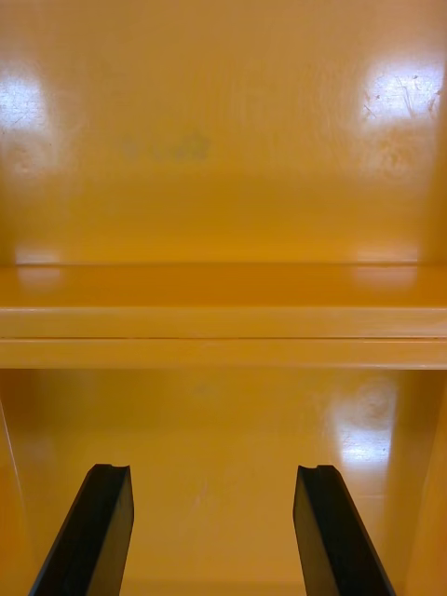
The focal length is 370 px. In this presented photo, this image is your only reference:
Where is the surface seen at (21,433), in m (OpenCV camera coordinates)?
(-0.140, 0.098, 0.263)

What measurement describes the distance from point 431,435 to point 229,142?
0.783 ft

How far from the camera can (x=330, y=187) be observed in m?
0.21

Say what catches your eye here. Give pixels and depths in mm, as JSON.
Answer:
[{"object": "yellow plastic bin", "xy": [224, 186], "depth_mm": 208}]

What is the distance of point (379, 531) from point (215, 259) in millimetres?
250

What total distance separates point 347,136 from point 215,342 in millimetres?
134

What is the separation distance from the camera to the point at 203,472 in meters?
0.27

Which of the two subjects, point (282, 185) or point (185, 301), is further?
point (282, 185)

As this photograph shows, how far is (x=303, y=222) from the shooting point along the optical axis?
0.21 m

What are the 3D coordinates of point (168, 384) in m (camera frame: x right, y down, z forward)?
(-0.032, 0.058, 0.248)

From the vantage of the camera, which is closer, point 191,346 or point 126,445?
point 191,346

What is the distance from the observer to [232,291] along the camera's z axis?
0.18 metres

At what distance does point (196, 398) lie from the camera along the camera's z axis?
0.25 m

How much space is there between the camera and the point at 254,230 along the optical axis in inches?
8.46

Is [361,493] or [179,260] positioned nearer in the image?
[179,260]

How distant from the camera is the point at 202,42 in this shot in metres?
0.19

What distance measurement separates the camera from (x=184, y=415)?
25.5 centimetres

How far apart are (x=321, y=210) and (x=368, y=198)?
0.03m
